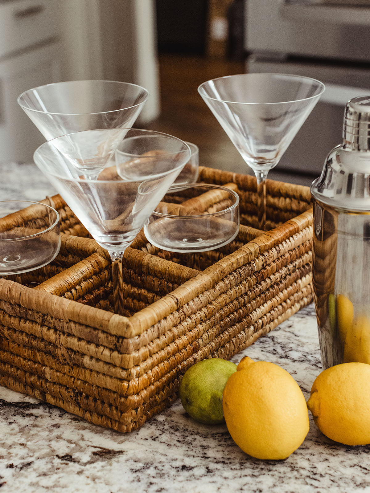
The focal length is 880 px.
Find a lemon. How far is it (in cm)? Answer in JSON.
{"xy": [265, 409], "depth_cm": 60.8}
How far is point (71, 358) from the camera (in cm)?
66.9
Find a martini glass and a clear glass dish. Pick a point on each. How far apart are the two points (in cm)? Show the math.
Martini glass: pixel (113, 183), depth ≈ 62.9 cm
Clear glass dish: pixel (194, 219), depth ≈ 77.9 cm
Gap in the image plane ≈ 6.3 cm
Depth gap = 77.9 − 62.9 = 15.0 cm
Total distance = √(gap in the image plane² + depth gap²) = √(6.3² + 15.0²) = 16.3 cm
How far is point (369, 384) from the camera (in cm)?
62.4
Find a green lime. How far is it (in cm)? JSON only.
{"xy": [206, 389], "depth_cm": 65.7}
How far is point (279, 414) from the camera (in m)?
0.608
